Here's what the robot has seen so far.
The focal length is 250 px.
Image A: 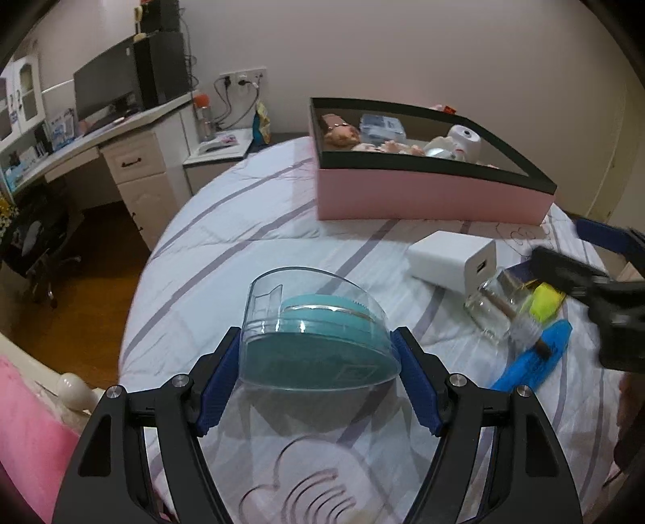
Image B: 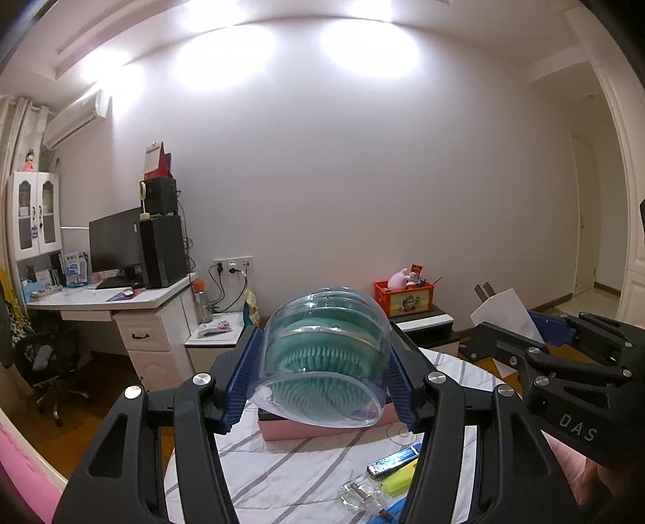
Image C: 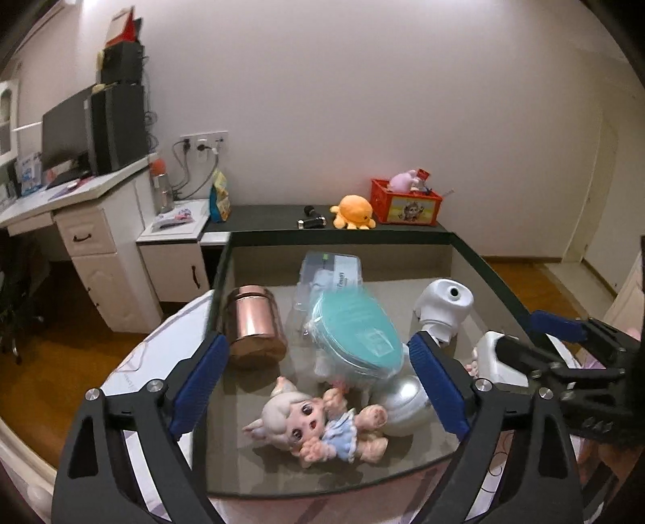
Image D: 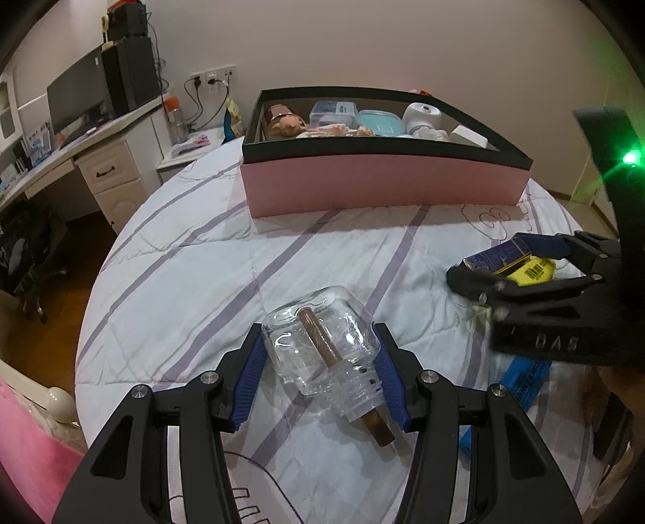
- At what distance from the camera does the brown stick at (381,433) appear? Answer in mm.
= 82
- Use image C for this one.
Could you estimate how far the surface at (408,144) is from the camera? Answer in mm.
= 1125
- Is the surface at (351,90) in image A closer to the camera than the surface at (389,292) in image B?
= Yep
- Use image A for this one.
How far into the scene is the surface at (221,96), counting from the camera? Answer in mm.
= 1014
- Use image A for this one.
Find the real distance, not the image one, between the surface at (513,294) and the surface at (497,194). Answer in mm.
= 101
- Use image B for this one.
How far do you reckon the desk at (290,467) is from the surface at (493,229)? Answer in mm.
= 1977
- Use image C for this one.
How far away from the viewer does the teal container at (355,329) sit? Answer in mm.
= 143
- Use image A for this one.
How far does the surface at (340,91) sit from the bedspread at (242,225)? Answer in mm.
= 1239
